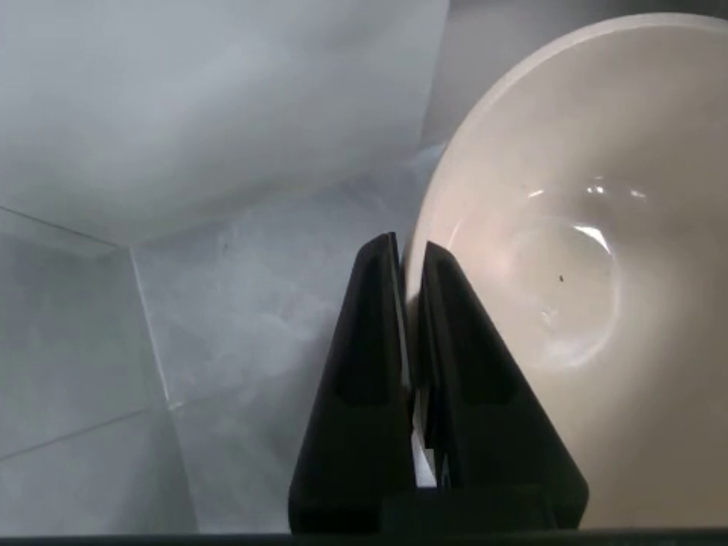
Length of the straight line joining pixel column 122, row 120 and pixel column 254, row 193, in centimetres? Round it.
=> 23 cm
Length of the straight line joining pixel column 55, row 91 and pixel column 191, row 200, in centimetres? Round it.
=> 25 cm
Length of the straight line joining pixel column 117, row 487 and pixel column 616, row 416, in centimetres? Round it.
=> 56 cm
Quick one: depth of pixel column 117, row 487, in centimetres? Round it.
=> 55 cm
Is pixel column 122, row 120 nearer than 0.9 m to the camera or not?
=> yes
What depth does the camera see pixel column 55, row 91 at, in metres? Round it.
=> 0.29 m
